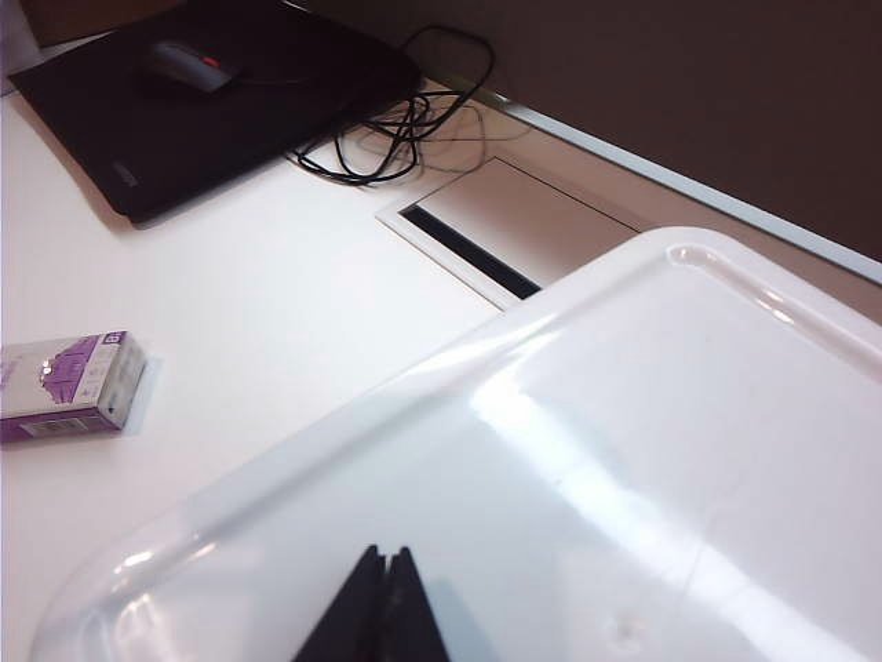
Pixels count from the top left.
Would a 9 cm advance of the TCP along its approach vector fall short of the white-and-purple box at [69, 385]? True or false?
True
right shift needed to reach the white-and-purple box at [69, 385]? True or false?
False
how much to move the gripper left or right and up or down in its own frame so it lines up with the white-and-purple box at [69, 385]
Left by 19.4 cm; down by 11.6 cm
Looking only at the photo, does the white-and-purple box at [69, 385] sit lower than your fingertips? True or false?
False
